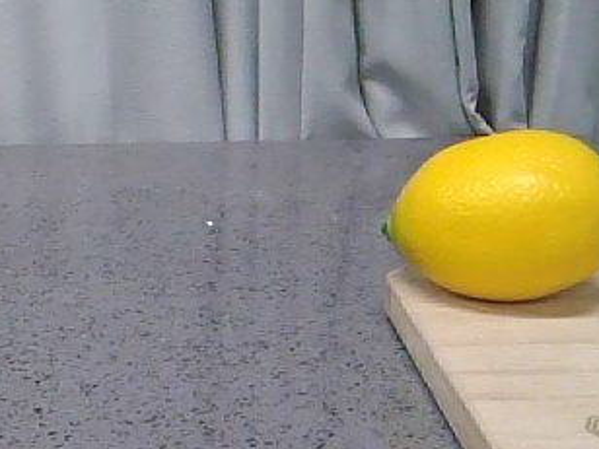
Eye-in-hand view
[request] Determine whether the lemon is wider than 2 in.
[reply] Yes
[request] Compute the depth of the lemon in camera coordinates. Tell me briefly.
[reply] The camera sees the lemon at a depth of 14 in.
